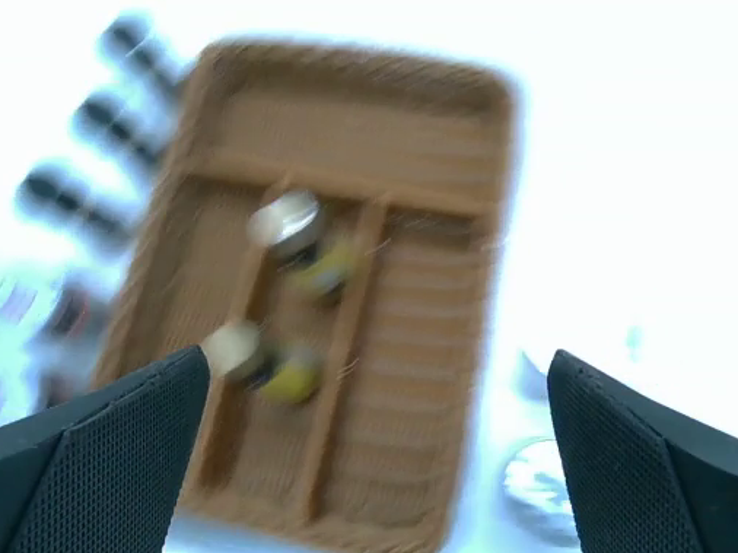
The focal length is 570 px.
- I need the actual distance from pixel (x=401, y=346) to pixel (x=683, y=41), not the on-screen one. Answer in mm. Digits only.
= 381
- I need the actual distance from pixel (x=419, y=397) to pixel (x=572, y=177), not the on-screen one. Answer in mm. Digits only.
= 235
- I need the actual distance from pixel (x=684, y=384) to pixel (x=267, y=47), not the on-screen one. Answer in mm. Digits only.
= 451
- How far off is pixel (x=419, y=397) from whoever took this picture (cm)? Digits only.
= 46.5
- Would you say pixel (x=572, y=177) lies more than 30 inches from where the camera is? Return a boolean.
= false
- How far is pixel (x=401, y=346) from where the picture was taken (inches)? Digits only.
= 18.9
